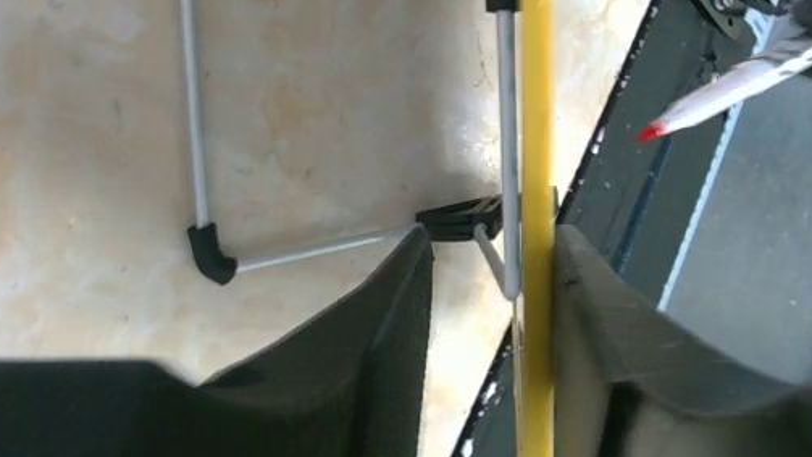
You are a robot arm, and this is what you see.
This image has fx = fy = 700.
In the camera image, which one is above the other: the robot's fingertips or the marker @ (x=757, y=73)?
The marker @ (x=757, y=73).
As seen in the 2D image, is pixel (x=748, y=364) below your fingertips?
Yes.
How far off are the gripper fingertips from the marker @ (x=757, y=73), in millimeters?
98 mm.
